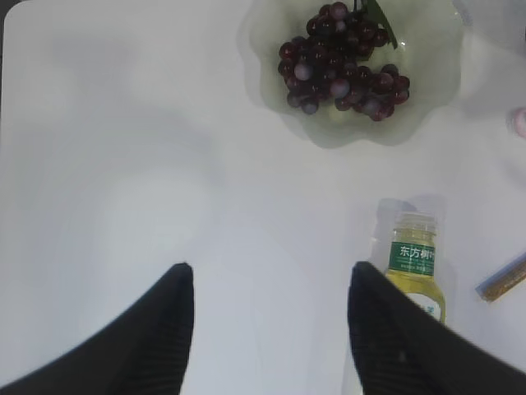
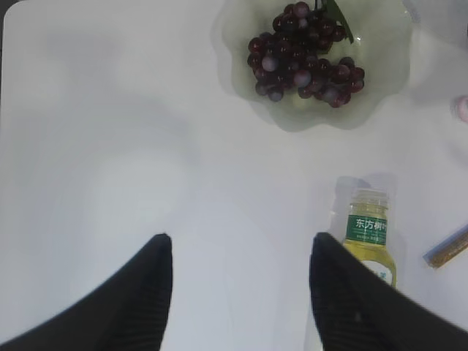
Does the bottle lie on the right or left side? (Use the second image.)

Right.

